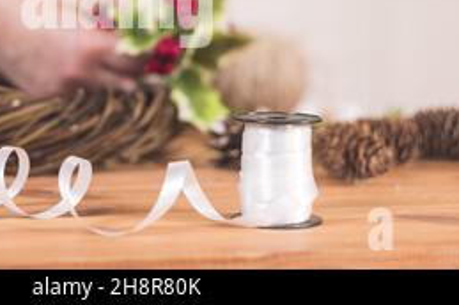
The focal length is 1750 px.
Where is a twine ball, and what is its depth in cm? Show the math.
Pixel: (263, 77)
Edge pixels: (217, 87), (307, 68)
Apparent size = √((307 - 217)² + (87 - 68)²) = 92 px
Actual size ≈ 7.9 cm
Distance = focal length · actual size / apparent size = 1750 · 7.9 / 92 = 150.3 cm
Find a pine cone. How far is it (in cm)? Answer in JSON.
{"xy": [454, 133], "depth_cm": 137.9}
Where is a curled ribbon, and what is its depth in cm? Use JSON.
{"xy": [6, 194], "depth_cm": 115.7}
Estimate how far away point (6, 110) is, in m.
1.314
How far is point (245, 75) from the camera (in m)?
1.498
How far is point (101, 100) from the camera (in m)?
1.366
